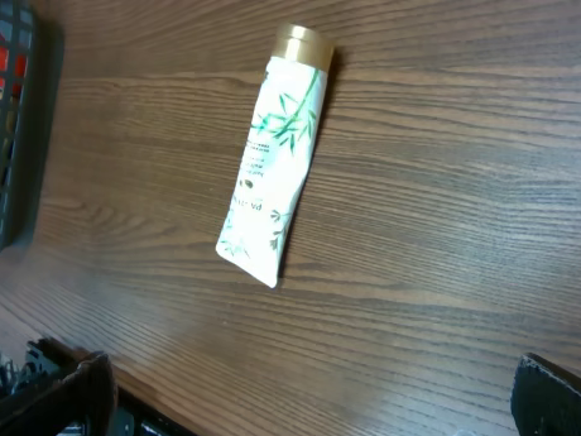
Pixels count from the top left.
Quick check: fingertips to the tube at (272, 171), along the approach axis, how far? 26 cm.
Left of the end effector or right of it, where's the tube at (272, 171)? Left.
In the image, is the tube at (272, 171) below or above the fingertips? Above.
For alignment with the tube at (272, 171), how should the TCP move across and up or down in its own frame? Left by 3 cm and down by 3 cm.
